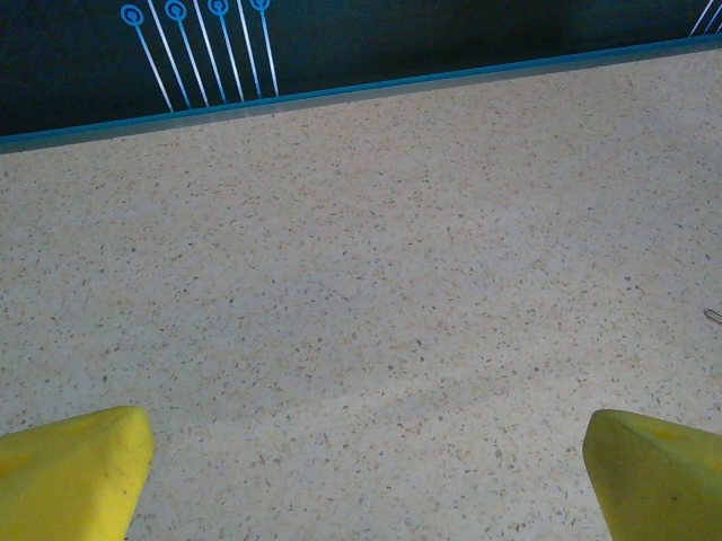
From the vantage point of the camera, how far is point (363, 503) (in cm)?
24.9

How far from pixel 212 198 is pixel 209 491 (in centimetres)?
22.8

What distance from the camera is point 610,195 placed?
1.229 ft

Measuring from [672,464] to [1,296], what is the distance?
15.97 inches

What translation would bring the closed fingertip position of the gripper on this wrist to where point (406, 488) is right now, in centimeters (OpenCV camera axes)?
(2.5, 9.3, 16.0)

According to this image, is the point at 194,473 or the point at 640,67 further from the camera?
the point at 640,67

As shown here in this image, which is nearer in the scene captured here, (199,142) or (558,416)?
(558,416)

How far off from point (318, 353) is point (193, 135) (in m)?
0.256

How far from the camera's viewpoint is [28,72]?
15.45 inches

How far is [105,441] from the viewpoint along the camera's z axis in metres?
0.079

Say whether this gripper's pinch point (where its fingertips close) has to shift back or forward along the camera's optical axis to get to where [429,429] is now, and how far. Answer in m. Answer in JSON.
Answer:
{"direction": "forward", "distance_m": 0.178}

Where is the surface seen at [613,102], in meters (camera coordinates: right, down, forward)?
(0.257, -0.171, 0.444)

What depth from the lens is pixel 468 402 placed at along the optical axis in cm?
28.0

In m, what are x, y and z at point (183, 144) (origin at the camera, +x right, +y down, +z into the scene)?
(-0.167, -0.118, 0.410)

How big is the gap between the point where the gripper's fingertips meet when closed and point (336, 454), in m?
0.188

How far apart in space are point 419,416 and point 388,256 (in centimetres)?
12.3

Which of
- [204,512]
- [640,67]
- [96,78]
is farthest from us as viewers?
[640,67]

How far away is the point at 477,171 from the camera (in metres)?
0.390

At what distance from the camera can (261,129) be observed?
42.1 centimetres

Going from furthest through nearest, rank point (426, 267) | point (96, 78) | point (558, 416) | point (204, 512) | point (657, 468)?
1. point (96, 78)
2. point (426, 267)
3. point (558, 416)
4. point (204, 512)
5. point (657, 468)

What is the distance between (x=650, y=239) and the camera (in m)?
0.349

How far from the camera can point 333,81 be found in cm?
46.9

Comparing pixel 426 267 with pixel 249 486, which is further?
pixel 426 267

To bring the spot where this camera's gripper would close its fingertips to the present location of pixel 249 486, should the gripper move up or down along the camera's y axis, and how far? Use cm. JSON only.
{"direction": "down", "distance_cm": 9.2}

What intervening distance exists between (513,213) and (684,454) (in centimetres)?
31.4

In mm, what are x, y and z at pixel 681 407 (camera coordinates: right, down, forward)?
(205, 88, 278)

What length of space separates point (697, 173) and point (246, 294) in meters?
0.405
